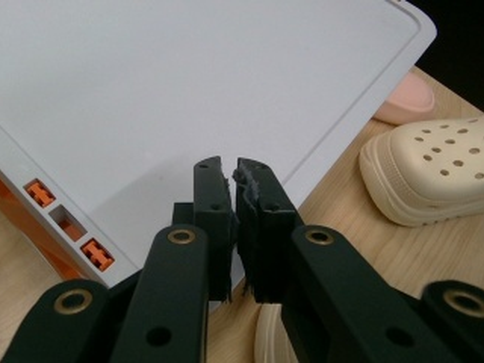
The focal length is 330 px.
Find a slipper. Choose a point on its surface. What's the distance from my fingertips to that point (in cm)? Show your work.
Where the fingertips would meet: pixel (226, 187), depth ~ 11.2 cm
Slipper: pixel (437, 165), depth ~ 29.5 cm
Ahead = object depth - fingertip depth = 29.5 - 11.2 = 18.3 cm
Right of the fingertips ~ 20.8 cm
Down from the fingertips ~ -1.7 cm
Straight-line distance = sqrt(ahead**2 + right**2 + down**2) = sqrt(18.3**2 + 20.8**2 + (-1.7)**2) = 27.8 cm
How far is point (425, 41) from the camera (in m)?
0.19
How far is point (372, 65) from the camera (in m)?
0.17
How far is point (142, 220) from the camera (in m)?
0.10
